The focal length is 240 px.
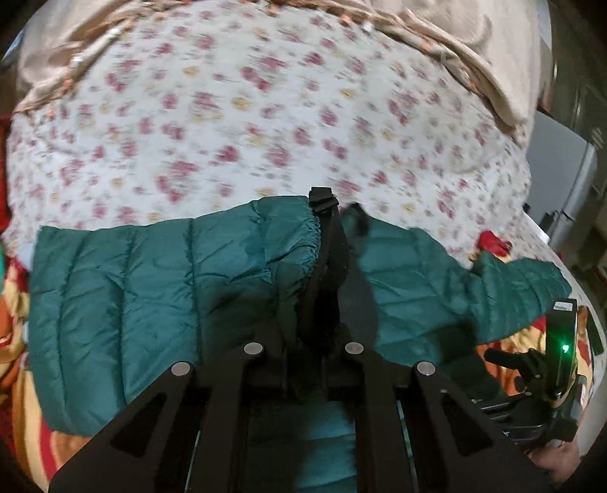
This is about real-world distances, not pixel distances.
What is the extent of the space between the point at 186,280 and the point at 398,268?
286mm

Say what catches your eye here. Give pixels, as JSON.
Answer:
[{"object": "beige cloth", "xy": [456, 45]}]

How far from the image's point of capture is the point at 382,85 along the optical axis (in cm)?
33.3

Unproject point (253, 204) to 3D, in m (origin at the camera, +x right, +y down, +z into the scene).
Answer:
(-0.069, -0.059, 0.320)

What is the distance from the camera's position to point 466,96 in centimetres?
36.4

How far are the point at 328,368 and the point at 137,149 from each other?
0.403 metres

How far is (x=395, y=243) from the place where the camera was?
34.2 centimetres

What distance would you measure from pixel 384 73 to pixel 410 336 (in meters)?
0.435

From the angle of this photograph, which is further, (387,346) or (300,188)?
(300,188)

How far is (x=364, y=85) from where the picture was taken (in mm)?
327

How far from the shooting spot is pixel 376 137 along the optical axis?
0.366 metres

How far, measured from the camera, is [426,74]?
335mm

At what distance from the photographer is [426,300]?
300mm

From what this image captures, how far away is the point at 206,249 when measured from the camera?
0.878ft

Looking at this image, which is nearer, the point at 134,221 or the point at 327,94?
the point at 134,221

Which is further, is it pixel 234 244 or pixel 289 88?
pixel 289 88

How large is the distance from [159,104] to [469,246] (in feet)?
2.212

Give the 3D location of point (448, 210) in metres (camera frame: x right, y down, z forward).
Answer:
(0.311, -0.078, 0.433)
